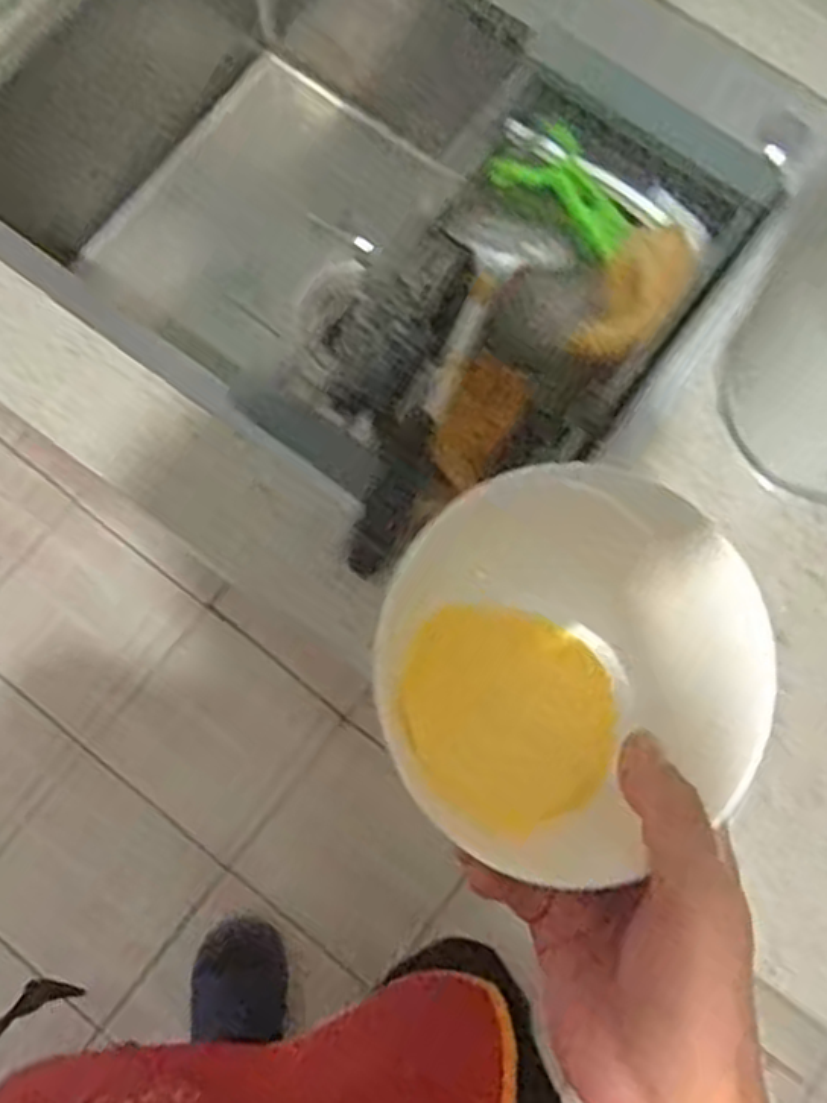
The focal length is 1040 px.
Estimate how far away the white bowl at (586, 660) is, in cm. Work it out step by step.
Opposite edges: (573, 461), (573, 891)
True size ≈ 15.3 cm
Apparent size = 891 − 461 = 430 px
Distance = focal length × true size / apparent size = 1040 × 15.3 / 430 = 37.0 cm
